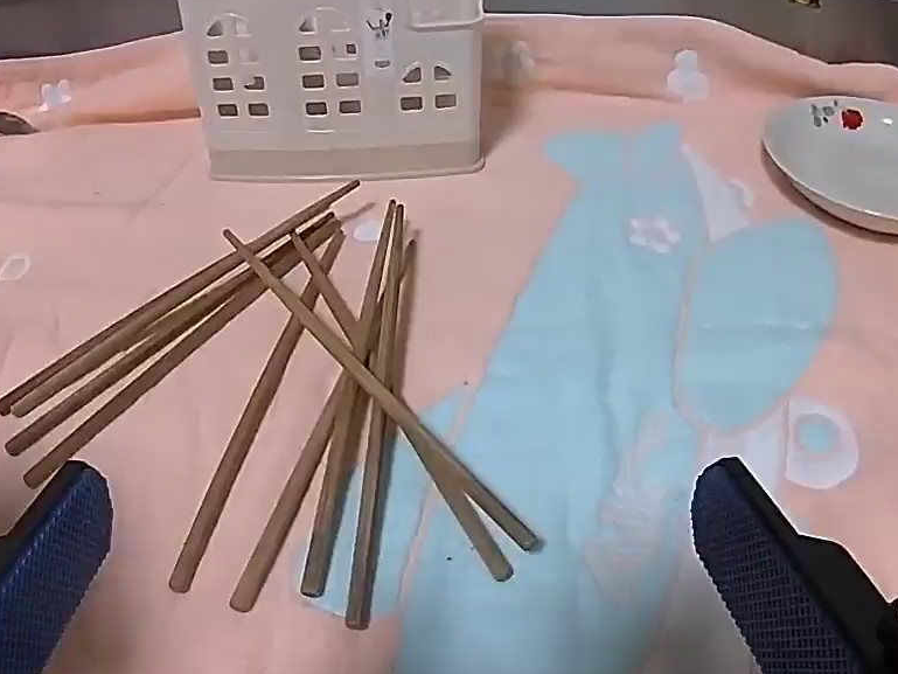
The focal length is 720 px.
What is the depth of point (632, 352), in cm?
33.7
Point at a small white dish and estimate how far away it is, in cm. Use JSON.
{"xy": [888, 169], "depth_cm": 44.5}
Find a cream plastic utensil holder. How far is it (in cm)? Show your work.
Pixel: (342, 63)
Edges: (190, 71), (480, 59)
Span in the image = sqrt((480 - 190)**2 + (71 - 59)**2) = 290 px
Actual span ~ 18.8 cm
Depth = focal length * actual span / span in the image = 720 * 18.8 / 290 = 46.7 cm
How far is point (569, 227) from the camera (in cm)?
42.6
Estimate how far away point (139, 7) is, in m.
0.563
